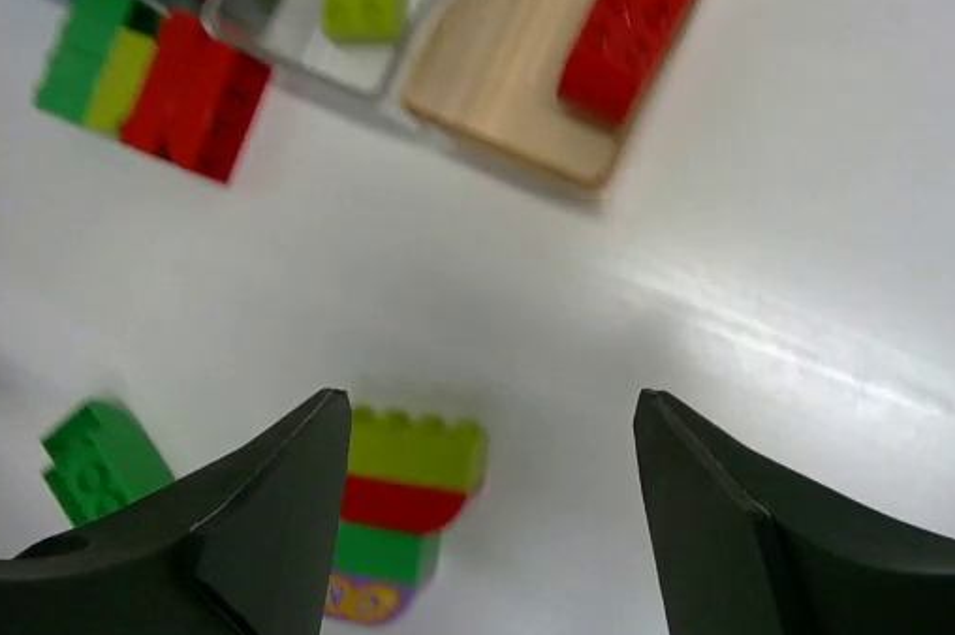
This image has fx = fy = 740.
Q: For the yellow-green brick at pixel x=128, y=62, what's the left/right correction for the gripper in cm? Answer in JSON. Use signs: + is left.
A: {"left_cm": 15.9}
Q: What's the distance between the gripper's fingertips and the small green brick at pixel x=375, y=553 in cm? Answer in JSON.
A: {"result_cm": 16.7}
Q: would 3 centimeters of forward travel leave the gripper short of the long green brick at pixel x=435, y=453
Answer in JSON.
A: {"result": true}
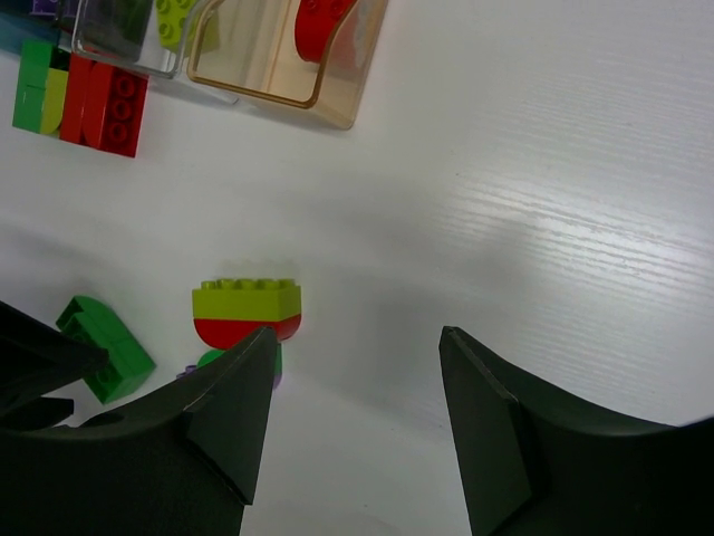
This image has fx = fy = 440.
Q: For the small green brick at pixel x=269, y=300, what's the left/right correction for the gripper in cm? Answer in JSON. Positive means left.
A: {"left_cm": 5.5}
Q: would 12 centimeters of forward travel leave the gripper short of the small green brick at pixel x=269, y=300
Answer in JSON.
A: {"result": false}
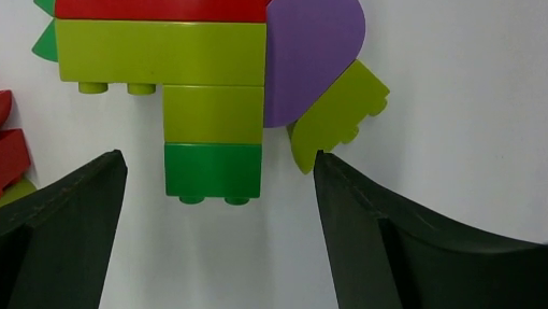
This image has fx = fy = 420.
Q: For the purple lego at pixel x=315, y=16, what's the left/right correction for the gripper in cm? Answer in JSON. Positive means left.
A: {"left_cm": -3.6}
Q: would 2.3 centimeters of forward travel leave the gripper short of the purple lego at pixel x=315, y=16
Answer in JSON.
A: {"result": true}
